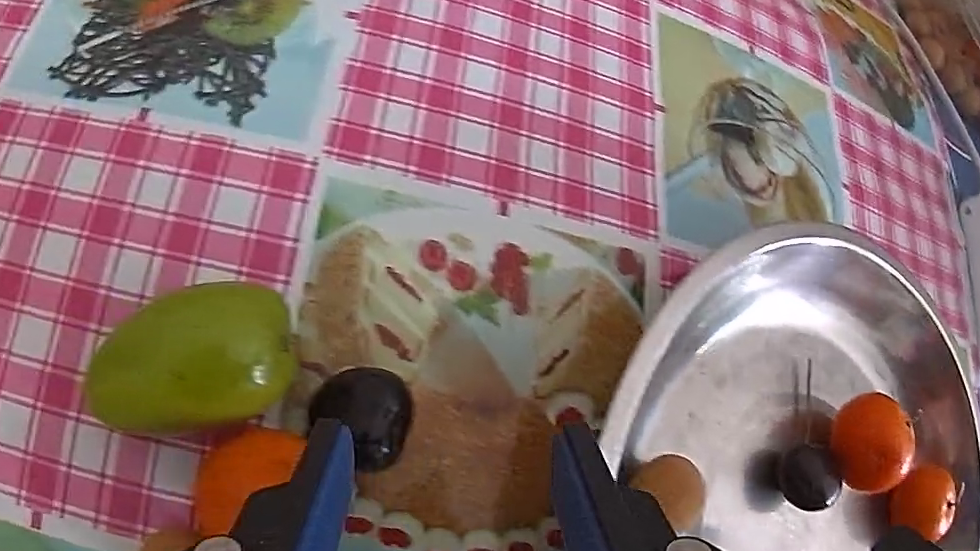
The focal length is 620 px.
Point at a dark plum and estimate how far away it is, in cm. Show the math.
Position in the image: (371, 418)
Opposite edges: (321, 385), (405, 441)
Span in pixels = √((405 - 321)² + (441 - 385)²) = 101 px
Physical span ≈ 2.7 cm
Depth = focal length · physical span / span in pixels = 620 · 2.7 / 101 = 16.6 cm
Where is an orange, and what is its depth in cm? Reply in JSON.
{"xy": [241, 471], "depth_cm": 13.2}
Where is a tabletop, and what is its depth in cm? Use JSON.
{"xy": [56, 191], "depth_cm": 16.6}
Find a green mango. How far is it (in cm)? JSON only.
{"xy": [191, 358], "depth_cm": 13.5}
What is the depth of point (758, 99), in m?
0.264
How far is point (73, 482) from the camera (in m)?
0.143
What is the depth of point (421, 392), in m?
0.180
